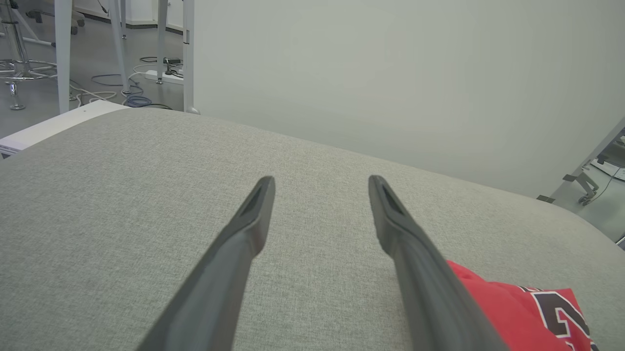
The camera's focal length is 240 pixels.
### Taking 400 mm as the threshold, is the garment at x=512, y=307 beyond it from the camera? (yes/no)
No.

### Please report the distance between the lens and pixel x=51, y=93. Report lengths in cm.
Pixel x=51, y=93 has a depth from the camera of 107.4 cm.

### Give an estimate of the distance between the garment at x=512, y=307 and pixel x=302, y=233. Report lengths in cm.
A string stretched from the garment at x=512, y=307 to pixel x=302, y=233 would measure 21.2 cm.

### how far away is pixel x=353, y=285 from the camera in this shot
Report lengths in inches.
The z-distance from the camera to pixel x=353, y=285 is 8.9 in.

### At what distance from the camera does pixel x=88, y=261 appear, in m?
Pixel x=88, y=261 appears at a camera distance of 0.186 m.

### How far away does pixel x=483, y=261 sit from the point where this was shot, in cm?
From the lens, pixel x=483, y=261 is about 29.4 cm away.

